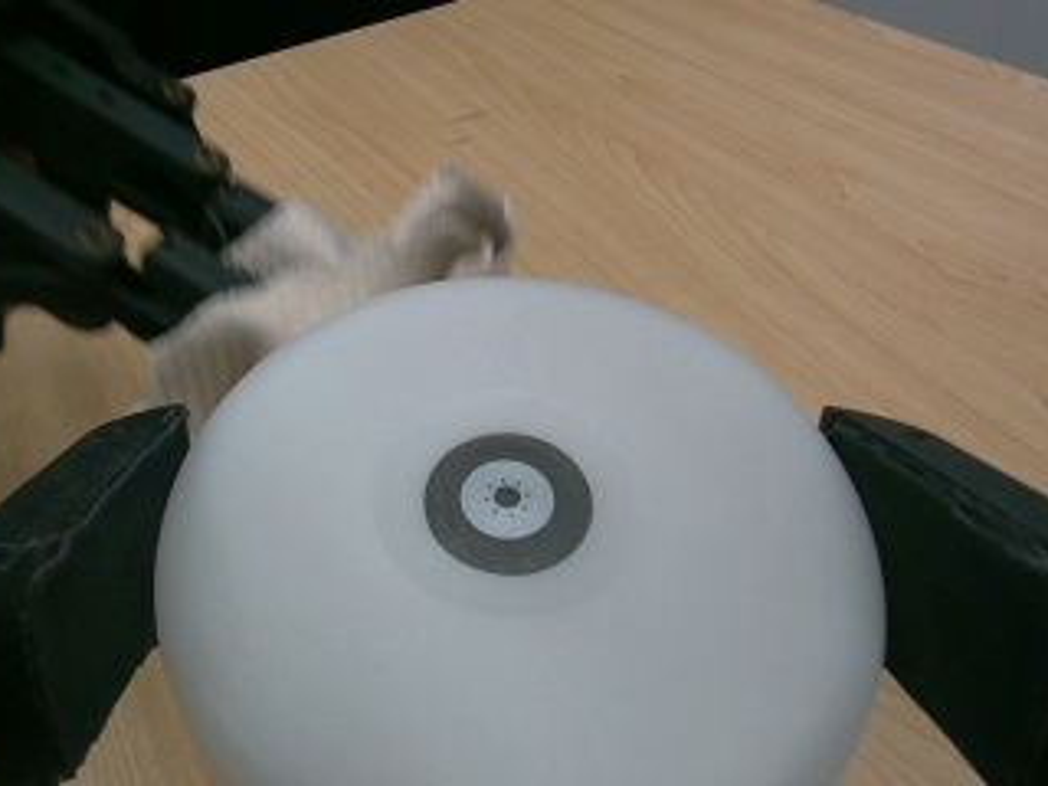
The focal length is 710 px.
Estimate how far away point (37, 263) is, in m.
0.12
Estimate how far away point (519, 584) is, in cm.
6.7
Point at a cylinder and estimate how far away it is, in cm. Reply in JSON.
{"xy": [515, 542], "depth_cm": 7.0}
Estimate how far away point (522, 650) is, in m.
0.06
